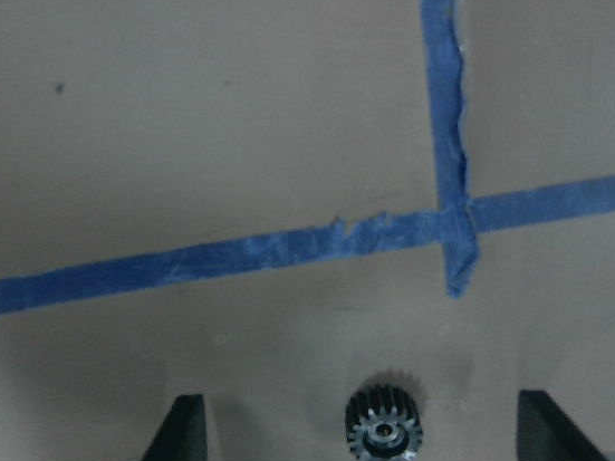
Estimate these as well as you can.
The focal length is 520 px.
Operator: Depth order question: does point x=178, y=119 come after point x=204, y=392 going away from the camera? True or false?
Robot: False.
Operator: How far into the scene is point x=555, y=214, counting from the camera? (Unit: m) Use a full sentence.
Robot: Point x=555, y=214 sits 0.138m from the camera.
Operator: Distance from camera to point x=585, y=214: does it exceed 0.32m? True or false?
Robot: False.
Operator: So how far away from us is point x=203, y=10 in this picture? (Unit: m) Use a full sentence.
Robot: Point x=203, y=10 appears at a camera distance of 0.121m.
Operator: Estimate how far from the lens point x=489, y=175 is. (Unit: m) Use a full sentence.
Robot: From the lens, point x=489, y=175 is about 0.134m away.
